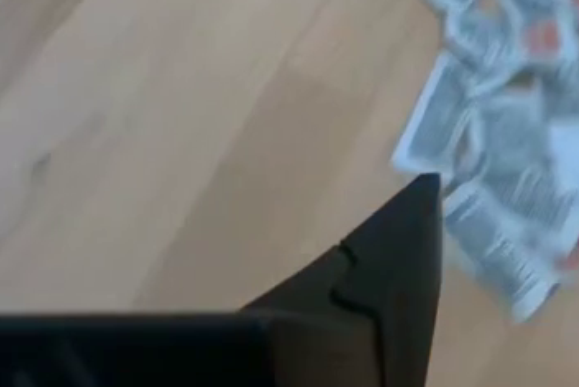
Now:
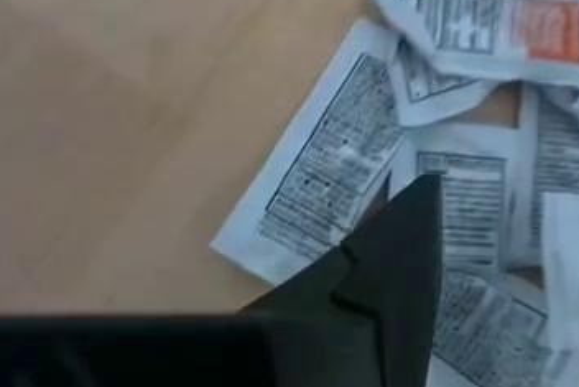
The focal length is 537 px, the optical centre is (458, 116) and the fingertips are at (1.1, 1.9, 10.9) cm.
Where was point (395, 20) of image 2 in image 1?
[458, 47]
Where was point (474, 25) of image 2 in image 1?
[499, 43]
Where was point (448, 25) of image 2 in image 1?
[486, 45]
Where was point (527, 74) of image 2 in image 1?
[530, 63]
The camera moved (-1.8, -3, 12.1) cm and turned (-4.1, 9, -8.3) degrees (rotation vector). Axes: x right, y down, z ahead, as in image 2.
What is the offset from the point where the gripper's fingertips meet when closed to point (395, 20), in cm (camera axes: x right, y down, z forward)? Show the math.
In image 1: (458, 47)
Lens distortion: small
With the camera's turn undone = (458, 47) rotated by (4.1, -9, 8.3) degrees = (386, 1)
Disparity in y = 1 − 20 = -19 px
Pixels from centre = 1 − 116 = -115 px
Depth = (focal length × move down − pixels from centre × move ahead) ÷ disparity = (537 × (-3) − (-115) × 12.1) ÷ (-19) = (-1611 − (-1391.5)) ÷ (-19) = -219.5 ÷ (-19) = 11.6 cm
Right of the camera = (x − centre x) × depth ÷ focal length = (395 − 458) × 11.6 ÷ 537 = -1.4 cm
Down from the camera = (y − centre y) × depth ÷ focal length = (20 − 116) × 11.6 ÷ 537 = -2.1 cm
Offset = (right, down, depth) − fingertips = (-1.4, -2.1, 11.6) − (1.1, 1.9, 10.9) = (-2.5, -4.0, 0.7) cm
If I closed now, would that point be between the fingertips? no
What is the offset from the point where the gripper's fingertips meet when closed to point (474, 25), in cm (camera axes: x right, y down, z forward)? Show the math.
In image 1: (499, 43)
Lens distortion: small
With the camera's turn undone = (499, 43) rotated by (4.1, -9, 8.3) degrees = (428, 4)
Disparity in x = 428 − 474 = -46 px
Pixels from centre = 428 − 458 = -30 px
Depth = (focal length × move right − pixels from centre × move ahead) ÷ disparity = (537 × (-1.8) − (-30) × 12.1) ÷ (-46) = (-966.6 − (-363)) ÷ (-46) = -603.6 ÷ (-46) = 13.1 cm
Right of the camera = (x − centre x) × depth ÷ focal length = (474 − 458) × 13.1 ÷ 537 = 0.4 cm
Down from the camera = (y − centre y) × depth ÷ focal length = (25 − 116) × 13.1 ÷ 537 = -2.2 cm
Offset = (right, down, depth) − fingertips = (0.4, -2.2, 13.1) − (1.1, 1.9, 10.9) = (-0.7, -4.1, 2.2) cm
If I closed now, would that point be between the fingertips? no
